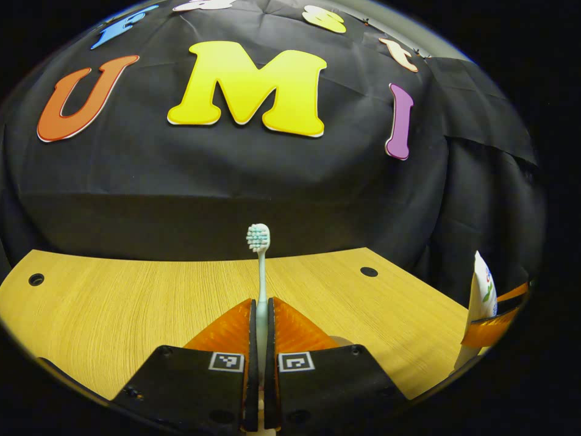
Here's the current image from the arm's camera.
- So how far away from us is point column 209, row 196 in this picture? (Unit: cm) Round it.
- around 38 centimetres
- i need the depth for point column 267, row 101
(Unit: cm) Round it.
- around 36 centimetres
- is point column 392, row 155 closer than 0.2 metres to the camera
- no
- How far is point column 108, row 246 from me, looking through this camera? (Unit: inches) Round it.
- around 12 inches
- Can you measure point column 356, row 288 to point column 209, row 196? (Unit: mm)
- around 403 millimetres
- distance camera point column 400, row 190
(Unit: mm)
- around 595 millimetres
